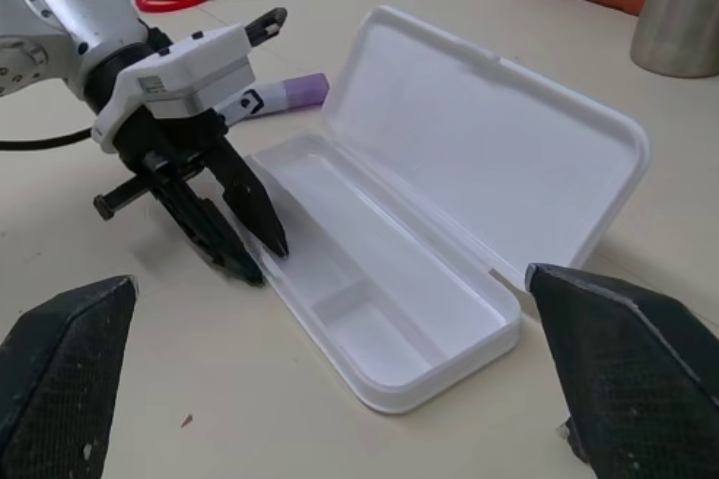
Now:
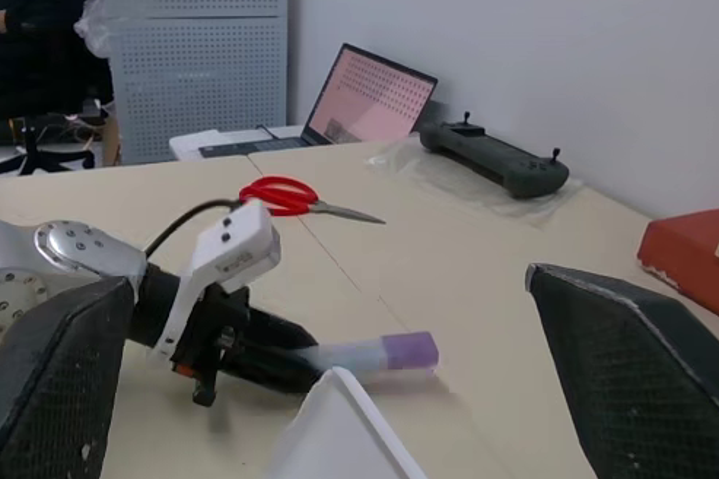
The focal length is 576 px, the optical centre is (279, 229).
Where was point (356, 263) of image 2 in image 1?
hidden
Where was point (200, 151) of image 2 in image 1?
out of view
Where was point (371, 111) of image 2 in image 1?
out of view
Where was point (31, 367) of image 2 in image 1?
on the gripper
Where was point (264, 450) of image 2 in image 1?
hidden
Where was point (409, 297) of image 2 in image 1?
[312, 41]
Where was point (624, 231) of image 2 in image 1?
out of view
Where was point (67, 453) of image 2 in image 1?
on the gripper
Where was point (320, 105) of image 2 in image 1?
out of view
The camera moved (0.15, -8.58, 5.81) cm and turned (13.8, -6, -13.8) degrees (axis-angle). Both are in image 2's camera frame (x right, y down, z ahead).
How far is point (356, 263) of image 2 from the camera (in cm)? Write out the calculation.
Same point in image 1: hidden, so can't triangulate
Depth by eye ≈ 55.4 cm
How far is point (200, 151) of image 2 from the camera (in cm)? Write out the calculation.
Same point in image 1: out of view, so can't triangulate
Depth by eye ≈ 122.1 cm
